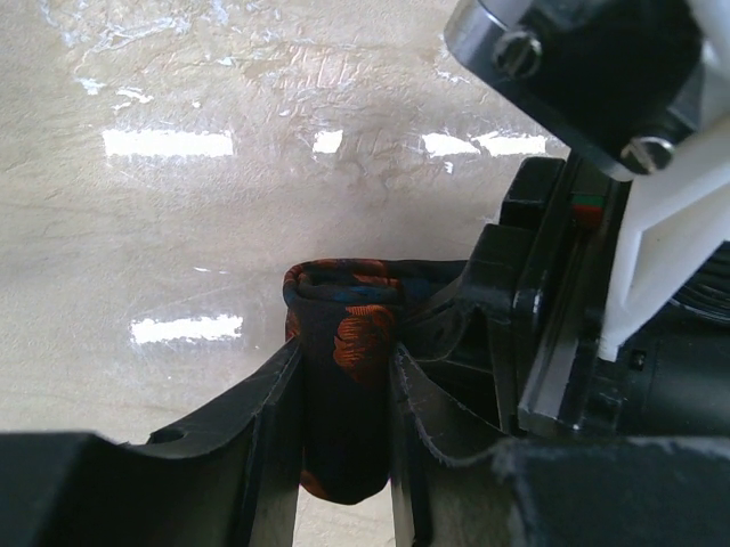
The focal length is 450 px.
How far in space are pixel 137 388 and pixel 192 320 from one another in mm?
41

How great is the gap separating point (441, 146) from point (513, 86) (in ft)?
0.47

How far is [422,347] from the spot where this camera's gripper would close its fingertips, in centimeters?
2.5

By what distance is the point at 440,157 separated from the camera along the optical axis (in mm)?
202

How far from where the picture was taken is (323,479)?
4.80 inches

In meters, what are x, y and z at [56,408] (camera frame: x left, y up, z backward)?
(0.142, -0.059, -0.197)

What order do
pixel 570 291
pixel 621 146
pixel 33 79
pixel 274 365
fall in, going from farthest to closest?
pixel 33 79 > pixel 274 365 > pixel 570 291 > pixel 621 146

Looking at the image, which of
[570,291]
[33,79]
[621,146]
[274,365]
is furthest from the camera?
[33,79]

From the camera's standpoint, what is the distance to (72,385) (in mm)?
197

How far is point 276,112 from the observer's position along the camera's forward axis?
0.616 ft

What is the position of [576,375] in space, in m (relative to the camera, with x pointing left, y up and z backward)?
(-0.037, -0.018, -0.079)

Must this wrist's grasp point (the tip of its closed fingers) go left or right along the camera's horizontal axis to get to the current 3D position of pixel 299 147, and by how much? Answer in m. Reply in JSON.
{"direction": "left", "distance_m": 0.023}

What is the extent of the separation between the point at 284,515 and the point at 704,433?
8.9 centimetres

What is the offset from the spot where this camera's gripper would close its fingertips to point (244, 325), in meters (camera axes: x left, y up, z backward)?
(0.050, 0.002, -0.055)

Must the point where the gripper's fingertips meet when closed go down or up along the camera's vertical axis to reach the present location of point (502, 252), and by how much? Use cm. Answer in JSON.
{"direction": "up", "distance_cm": 3.0}

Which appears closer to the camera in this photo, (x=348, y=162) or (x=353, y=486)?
(x=353, y=486)

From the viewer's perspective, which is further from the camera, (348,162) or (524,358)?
(348,162)

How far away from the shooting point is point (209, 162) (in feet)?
0.61

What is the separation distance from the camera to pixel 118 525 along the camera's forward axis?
1.48 inches

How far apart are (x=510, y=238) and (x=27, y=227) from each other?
19.2 cm

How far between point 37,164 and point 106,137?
3.0 centimetres

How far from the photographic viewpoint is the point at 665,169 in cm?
6.2

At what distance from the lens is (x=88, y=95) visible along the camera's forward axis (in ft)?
0.58

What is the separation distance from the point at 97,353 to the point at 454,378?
0.514 feet

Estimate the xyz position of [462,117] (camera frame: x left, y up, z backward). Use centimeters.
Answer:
(-4.1, 7.2, -20.0)

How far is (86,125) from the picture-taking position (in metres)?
0.18

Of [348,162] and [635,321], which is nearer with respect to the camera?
[635,321]
